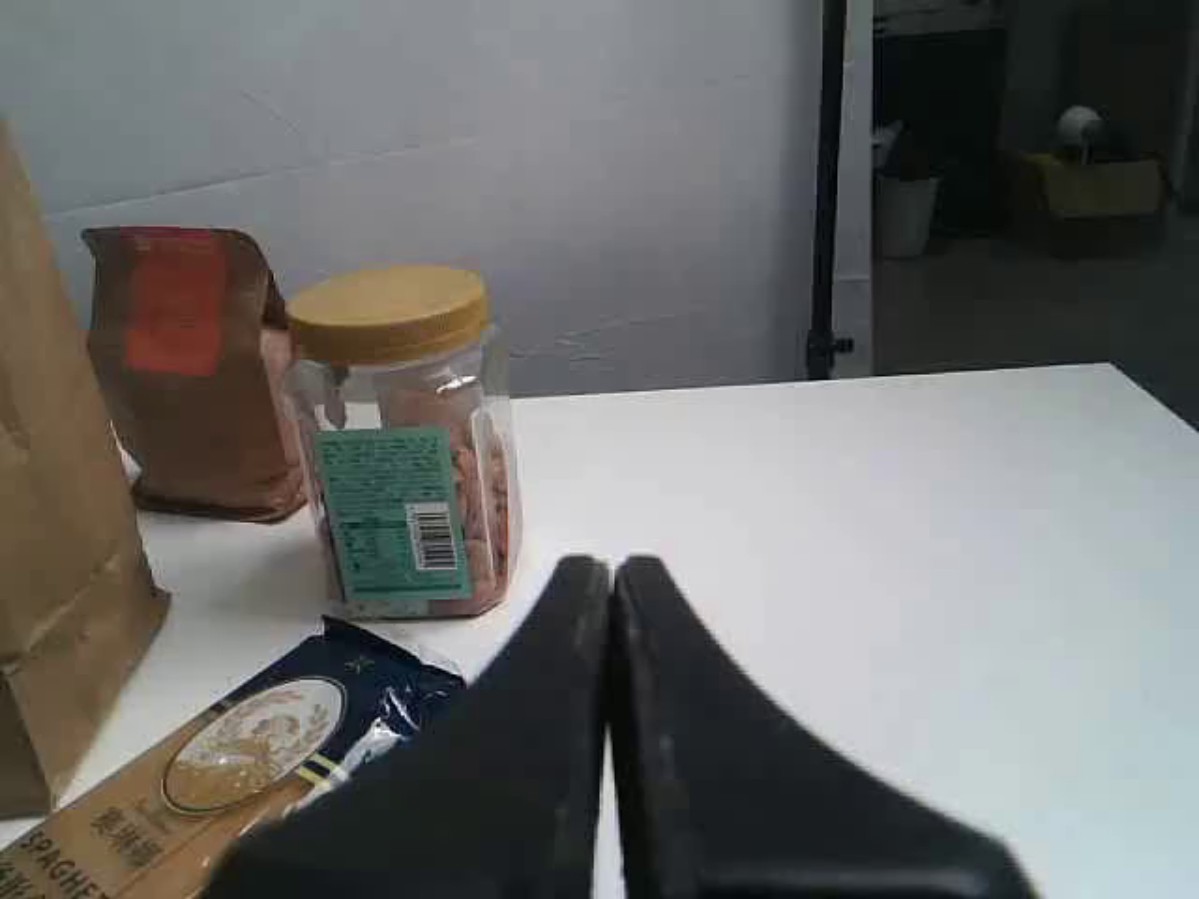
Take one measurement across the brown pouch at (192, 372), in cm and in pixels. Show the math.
True size ≈ 18.6 cm
Edge pixels: (179, 226), (205, 515)
Apparent size = √((205 - 179)² + (515 - 226)²) = 290 px
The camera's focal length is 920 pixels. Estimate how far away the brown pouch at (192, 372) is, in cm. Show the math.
Distance = focal length × true size / apparent size = 920 × 18.6 / 290 = 59.0 cm
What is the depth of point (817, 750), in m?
0.072
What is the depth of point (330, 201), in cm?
91.6
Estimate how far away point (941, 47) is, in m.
3.396
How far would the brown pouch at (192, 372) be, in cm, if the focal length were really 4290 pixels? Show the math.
Distance = focal length × true size / apparent size = 4290 × 18.6 / 290 = 275.2 cm
